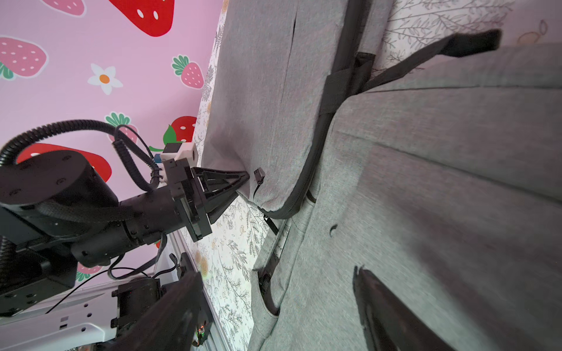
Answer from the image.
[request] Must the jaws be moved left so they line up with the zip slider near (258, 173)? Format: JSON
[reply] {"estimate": true}
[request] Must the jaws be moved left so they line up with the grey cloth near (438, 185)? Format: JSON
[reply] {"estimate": false}
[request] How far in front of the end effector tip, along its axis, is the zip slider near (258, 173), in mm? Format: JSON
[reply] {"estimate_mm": 165}
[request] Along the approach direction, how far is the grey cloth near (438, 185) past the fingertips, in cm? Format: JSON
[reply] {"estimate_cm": 2.9}
